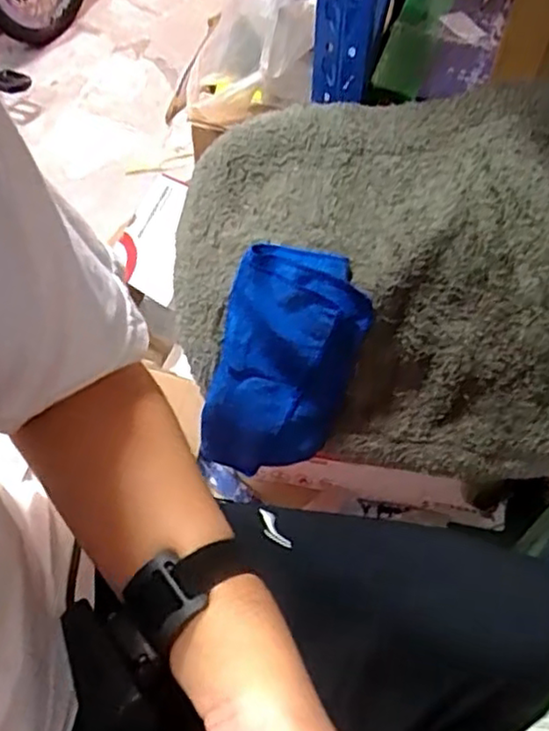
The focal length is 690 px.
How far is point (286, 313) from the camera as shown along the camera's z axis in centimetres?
78.9

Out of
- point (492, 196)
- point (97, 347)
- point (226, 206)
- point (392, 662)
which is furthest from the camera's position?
point (226, 206)

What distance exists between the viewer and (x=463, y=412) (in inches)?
32.59

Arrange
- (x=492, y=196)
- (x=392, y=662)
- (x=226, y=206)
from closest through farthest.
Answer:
(x=392, y=662) → (x=492, y=196) → (x=226, y=206)

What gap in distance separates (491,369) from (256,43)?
0.625 m

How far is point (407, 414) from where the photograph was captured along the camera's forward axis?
0.854 m

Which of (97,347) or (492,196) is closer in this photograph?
(97,347)

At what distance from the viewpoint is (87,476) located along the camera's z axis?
1.228 ft

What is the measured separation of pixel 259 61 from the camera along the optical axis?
3.426ft

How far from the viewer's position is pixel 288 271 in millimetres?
771

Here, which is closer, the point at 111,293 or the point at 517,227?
the point at 111,293

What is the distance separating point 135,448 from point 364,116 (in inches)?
25.05

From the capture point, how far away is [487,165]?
2.463 ft

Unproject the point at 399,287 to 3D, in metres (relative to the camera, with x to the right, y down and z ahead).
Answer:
(0.139, -0.087, 0.778)

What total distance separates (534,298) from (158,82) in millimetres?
1203

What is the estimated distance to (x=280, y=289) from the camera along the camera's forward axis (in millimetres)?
779

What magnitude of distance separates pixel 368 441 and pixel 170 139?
0.952m

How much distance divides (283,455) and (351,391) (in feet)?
0.397

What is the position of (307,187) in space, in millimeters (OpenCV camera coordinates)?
(39, -213, 834)

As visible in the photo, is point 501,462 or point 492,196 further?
point 501,462

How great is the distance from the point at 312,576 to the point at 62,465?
16.9 cm

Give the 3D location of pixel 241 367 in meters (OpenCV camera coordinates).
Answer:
(-0.038, 0.002, 0.818)

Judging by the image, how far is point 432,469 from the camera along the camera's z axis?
0.870 meters
